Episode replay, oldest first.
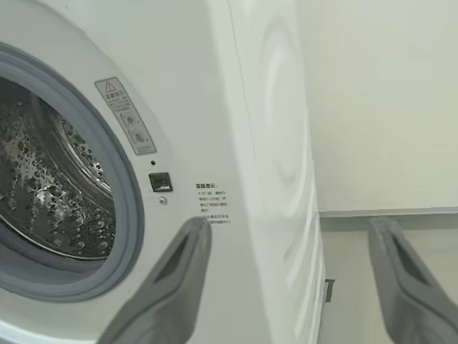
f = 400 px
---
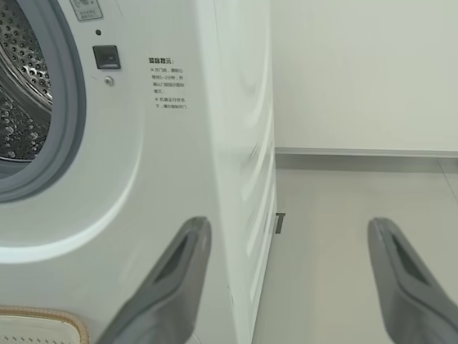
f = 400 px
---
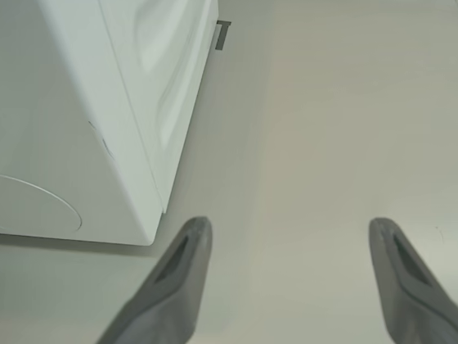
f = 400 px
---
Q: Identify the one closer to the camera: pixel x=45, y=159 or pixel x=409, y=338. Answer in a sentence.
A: In the depth comparison of pixel x=45, y=159 and pixel x=409, y=338, the closer one is pixel x=409, y=338.
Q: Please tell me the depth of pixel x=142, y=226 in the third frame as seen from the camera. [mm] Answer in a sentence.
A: From the lens, pixel x=142, y=226 in the third frame is about 377 millimetres away.
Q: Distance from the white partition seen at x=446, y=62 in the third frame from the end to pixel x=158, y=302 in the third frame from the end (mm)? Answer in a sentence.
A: Measured point to point, pixel x=158, y=302 in the third frame from the end and the white partition seen at x=446, y=62 in the third frame from the end are 979 millimetres apart.
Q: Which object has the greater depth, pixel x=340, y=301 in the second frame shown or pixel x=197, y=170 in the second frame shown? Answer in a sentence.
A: Out of pixel x=340, y=301 in the second frame shown and pixel x=197, y=170 in the second frame shown, the one further from the camera is pixel x=340, y=301 in the second frame shown.
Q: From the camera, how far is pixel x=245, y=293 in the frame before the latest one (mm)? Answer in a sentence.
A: Pixel x=245, y=293 in the frame before the latest one is at a depth of 549 millimetres.
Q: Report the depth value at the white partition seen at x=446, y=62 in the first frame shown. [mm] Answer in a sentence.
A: The white partition seen at x=446, y=62 in the first frame shown is at a depth of 881 millimetres.
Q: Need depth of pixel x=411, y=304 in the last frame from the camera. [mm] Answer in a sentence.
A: The depth at pixel x=411, y=304 in the last frame is 78 millimetres.
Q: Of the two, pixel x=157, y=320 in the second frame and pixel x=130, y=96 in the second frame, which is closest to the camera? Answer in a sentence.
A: The nearer to the camera, of pixel x=157, y=320 in the second frame and pixel x=130, y=96 in the second frame, is pixel x=157, y=320 in the second frame.
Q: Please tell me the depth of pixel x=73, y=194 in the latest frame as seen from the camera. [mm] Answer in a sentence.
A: Pixel x=73, y=194 in the latest frame sits 341 millimetres from the camera.
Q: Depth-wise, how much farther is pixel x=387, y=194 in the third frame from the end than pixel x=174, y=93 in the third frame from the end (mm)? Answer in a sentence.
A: The depth offset of pixel x=387, y=194 in the third frame from the end relative to pixel x=174, y=93 in the third frame from the end is 647 millimetres.
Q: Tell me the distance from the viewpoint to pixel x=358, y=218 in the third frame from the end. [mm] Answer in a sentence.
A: The distance between the lens and pixel x=358, y=218 in the third frame from the end is 1186 millimetres.
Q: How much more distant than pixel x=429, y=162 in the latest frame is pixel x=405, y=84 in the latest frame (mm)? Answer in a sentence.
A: Compared with pixel x=429, y=162 in the latest frame, pixel x=405, y=84 in the latest frame is farther from the lens by 104 millimetres.
